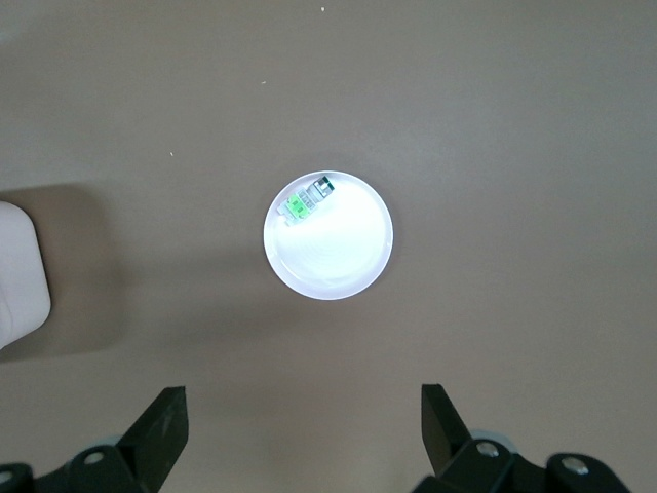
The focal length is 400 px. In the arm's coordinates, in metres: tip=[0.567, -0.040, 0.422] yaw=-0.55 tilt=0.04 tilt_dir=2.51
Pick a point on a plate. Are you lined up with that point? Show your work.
Plate: pixel (330, 256)
Going straight down, the gripper lands at: (332, 256)
Gap right in the picture ≈ -0.004 m
Gap up in the picture ≈ 0.000 m
Picture right, in the arm's axes = (cos(yaw), sin(yaw)) = (cos(-0.55), sin(-0.55)) = (0.853, -0.523)
Picture up, in the arm's axes = (-sin(yaw), cos(yaw)) = (0.523, 0.853)
Move = gap right · picture right + gap up · picture up = -0.004 · (0.853, -0.523) + 0.000 · (0.523, 0.853) = (-0.003, 0.002) m
Goal = tip + move = (0.567, -0.040) + (-0.003, 0.002) = (0.564, -0.038) m
Distance to move = √((-0.003)² + 0.002²) = 0.004 m
Lined up (within 0.02 m)? 0.004 < 0.02, so yes
